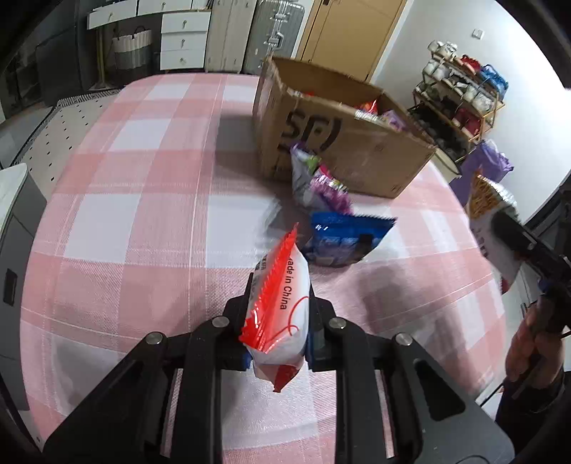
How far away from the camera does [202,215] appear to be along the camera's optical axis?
235 mm

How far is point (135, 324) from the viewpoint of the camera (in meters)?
0.146

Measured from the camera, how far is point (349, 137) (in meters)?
0.232

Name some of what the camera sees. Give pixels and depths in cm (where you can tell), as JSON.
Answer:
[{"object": "pink checked tablecloth", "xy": [142, 214], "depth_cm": 21.3}, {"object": "open cardboard box", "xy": [357, 150], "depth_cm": 24.7}, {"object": "white noodle bag", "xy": [492, 221]}, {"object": "blue packet", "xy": [339, 239], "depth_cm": 18.5}]

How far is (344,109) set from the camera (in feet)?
0.661

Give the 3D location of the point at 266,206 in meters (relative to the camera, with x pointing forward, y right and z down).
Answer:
(0.264, -0.018, -0.023)

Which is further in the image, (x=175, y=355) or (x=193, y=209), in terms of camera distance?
(x=193, y=209)

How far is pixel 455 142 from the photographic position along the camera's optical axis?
4.823 ft

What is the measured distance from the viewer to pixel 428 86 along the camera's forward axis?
1624 millimetres

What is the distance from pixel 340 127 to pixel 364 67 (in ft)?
11.126

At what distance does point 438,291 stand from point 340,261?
181 millimetres

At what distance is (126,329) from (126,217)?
125 millimetres

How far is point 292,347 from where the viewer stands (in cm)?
7.3

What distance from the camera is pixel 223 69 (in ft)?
5.876

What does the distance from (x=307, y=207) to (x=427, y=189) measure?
1.124 feet

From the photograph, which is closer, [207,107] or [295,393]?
[295,393]

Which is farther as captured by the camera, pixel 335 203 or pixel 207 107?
pixel 207 107

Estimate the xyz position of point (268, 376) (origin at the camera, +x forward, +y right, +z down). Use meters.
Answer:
(0.079, -0.005, 0.064)
